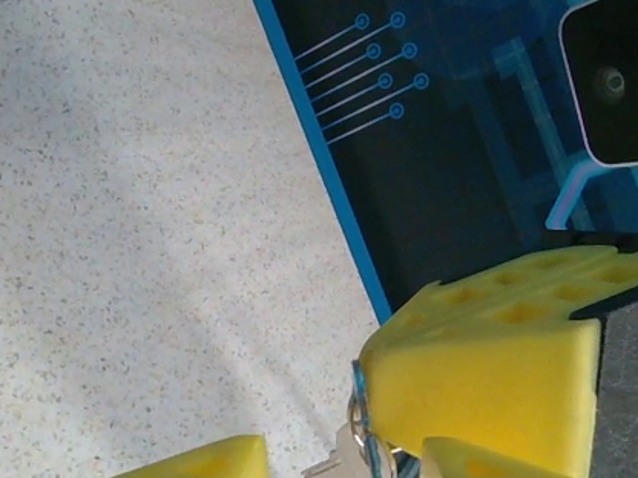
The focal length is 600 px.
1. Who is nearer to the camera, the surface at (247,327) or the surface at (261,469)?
The surface at (261,469)
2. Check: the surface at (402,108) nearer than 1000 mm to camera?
Yes
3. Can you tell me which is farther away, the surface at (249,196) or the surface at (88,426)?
The surface at (249,196)
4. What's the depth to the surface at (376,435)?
104 mm
